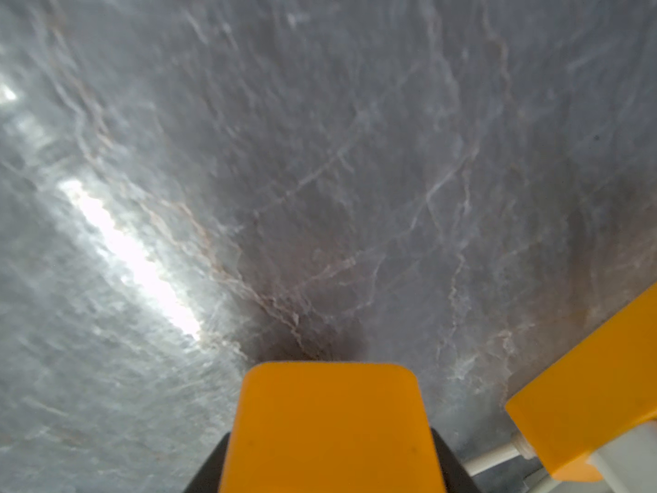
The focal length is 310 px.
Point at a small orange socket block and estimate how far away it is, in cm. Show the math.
Position in the image: (332, 481)
Edge pixels: (225, 456), (437, 456)
Apparent size = 437 - 225 = 212 px
Physical size: about 4.5 cm
Distance from the camera = focal length * physical size / apparent size = 310 * 4.5 / 212 = 6.6 cm
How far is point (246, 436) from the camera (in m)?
0.067
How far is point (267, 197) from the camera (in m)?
0.068
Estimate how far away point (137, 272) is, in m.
0.072
